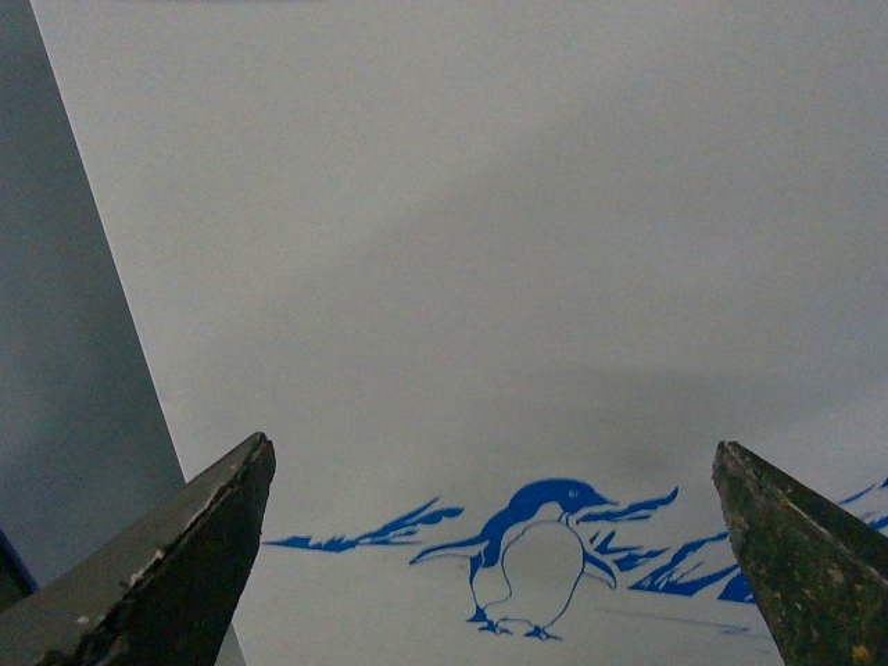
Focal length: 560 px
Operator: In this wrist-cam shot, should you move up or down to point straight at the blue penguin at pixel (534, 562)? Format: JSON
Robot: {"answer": "down"}
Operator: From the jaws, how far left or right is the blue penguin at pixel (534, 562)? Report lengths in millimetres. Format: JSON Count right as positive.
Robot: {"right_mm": 35}
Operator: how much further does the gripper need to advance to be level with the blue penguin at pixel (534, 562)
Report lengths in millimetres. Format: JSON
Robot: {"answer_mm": 99}
